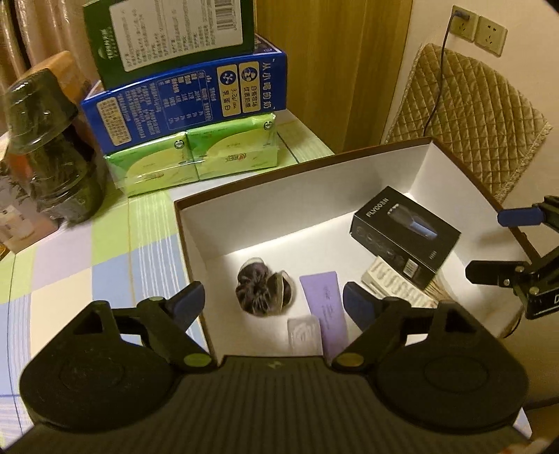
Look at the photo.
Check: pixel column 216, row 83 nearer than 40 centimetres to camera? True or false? True.
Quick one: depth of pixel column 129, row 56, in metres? 0.227 metres.
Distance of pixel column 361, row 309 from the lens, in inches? 4.5 inches.
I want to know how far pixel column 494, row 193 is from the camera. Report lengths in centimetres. 48.3 centimetres.
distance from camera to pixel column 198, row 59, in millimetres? 266 millimetres.
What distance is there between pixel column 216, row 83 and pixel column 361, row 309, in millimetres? 307 millimetres.
